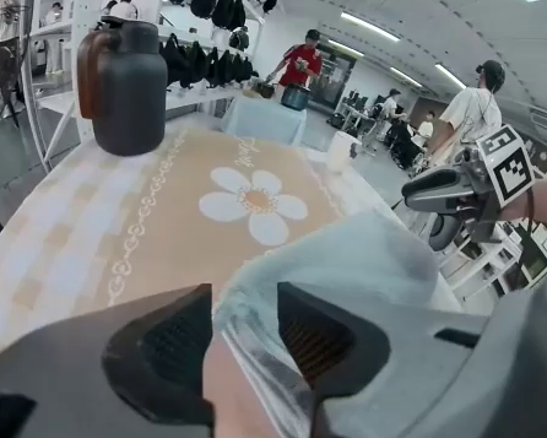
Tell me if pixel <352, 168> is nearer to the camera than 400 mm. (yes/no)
No.
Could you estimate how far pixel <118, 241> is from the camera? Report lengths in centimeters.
About 16.2 cm.
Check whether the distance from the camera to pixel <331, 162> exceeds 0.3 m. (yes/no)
Yes.
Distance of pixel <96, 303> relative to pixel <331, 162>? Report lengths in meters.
About 0.526 m apart.
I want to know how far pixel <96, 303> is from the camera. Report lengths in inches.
About 4.6 in from the camera.
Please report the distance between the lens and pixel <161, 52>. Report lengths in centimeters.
It's about 54.1 cm away.
